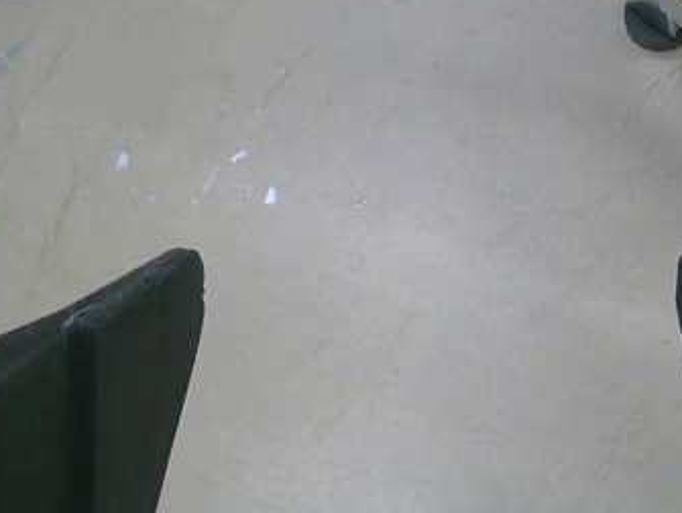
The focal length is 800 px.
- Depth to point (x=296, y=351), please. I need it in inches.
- Approximately 11.9 in.
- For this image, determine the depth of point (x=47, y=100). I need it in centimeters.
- 35.7 cm, roughly.
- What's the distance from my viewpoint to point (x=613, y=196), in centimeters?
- About 25.6 cm.
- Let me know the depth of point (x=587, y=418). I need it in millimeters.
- Depth: 257 mm.
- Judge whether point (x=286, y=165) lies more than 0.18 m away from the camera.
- Yes.
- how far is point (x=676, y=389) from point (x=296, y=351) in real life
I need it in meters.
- About 0.134 m.
